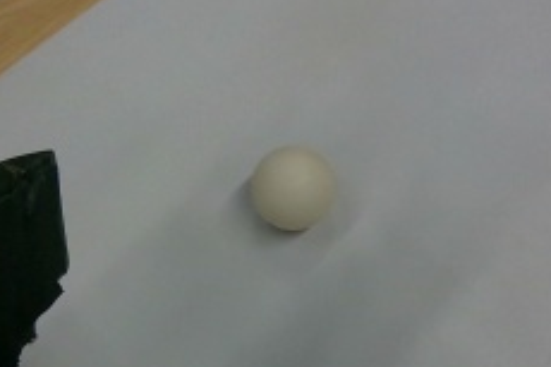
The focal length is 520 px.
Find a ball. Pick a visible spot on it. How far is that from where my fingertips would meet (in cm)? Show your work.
Where the fingertips would meet: pixel (315, 188), depth ~ 11.4 cm
Ball: pixel (293, 176), depth ~ 23.4 cm
Ahead = object depth - fingertip depth = 23.4 - 11.4 = 12.0 cm
Right of the fingertips ~ 0.1 cm
Down from the fingertips ~ 0.3 cm
Total distance = sqrt(ahead**2 + right**2 + down**2) = sqrt(12.0**2 + 0.1**2 + 0.3**2) = 12.0 cm
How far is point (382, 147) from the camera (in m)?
0.28
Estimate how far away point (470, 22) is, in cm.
31.3
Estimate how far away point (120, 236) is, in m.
0.27
